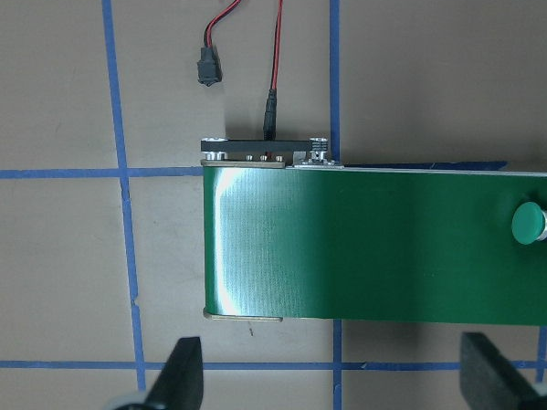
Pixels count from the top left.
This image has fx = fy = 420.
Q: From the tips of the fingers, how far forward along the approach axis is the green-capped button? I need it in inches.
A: 8.9
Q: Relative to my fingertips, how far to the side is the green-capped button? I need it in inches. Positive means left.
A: -7.8
